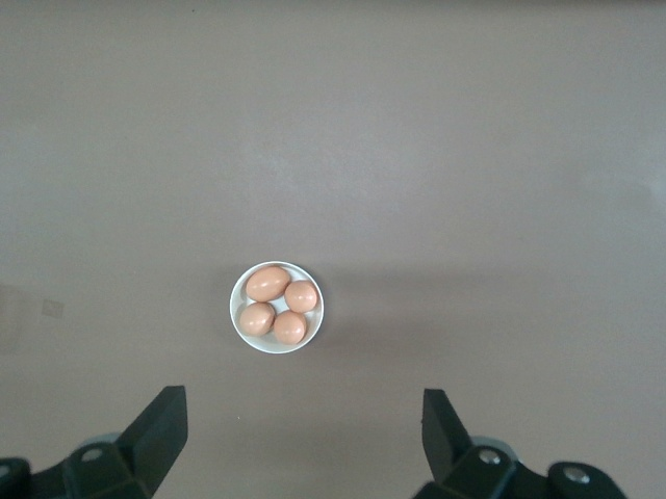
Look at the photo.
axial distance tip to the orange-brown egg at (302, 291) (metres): 0.340
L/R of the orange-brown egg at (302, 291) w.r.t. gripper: left
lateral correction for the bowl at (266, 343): left
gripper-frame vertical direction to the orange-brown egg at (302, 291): down
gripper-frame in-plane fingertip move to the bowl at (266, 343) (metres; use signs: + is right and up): [-0.074, -0.100]
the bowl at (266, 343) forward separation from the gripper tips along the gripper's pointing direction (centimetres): 34.5
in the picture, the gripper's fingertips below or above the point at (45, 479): above
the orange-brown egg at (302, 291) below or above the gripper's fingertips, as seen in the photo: above
